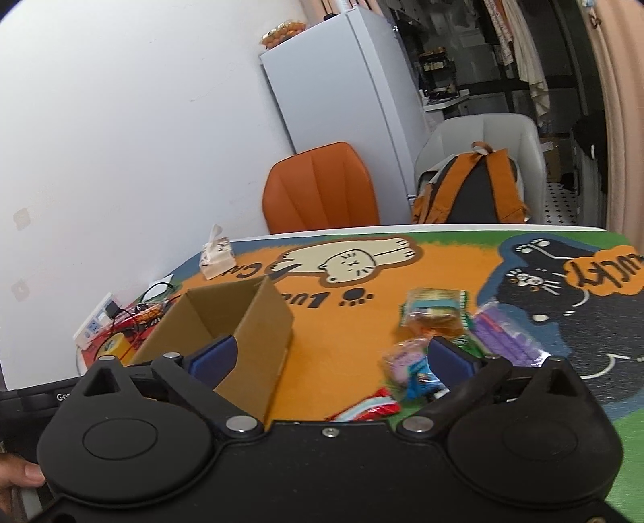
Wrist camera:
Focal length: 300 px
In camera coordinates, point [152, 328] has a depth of 23 in.
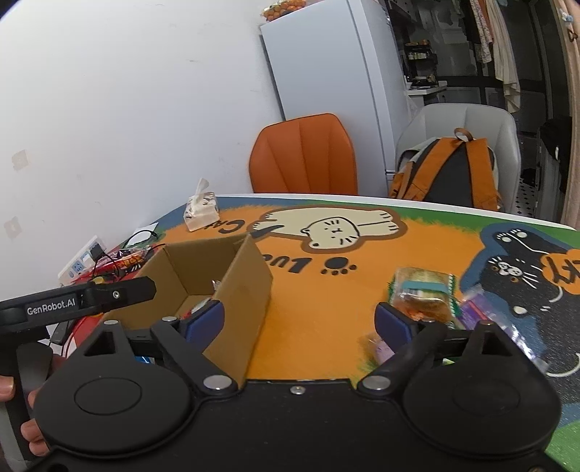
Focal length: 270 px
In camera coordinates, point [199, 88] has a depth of 36 in.
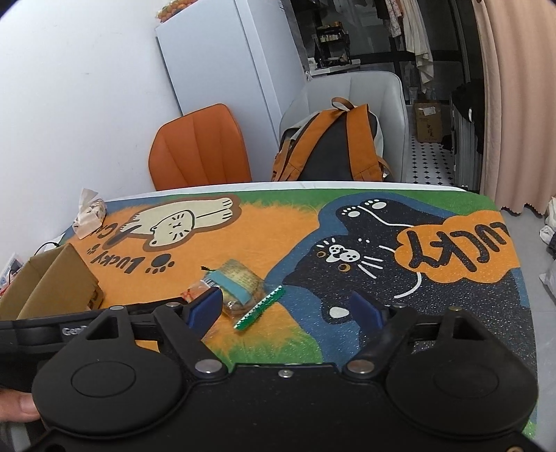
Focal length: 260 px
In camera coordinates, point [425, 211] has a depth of 12 in.
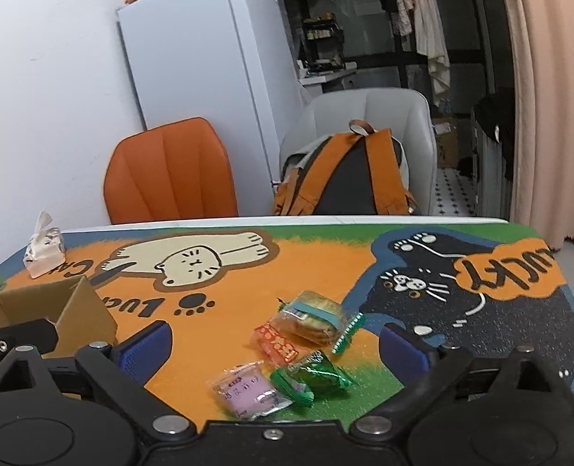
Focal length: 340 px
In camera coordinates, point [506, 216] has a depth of 63 in.
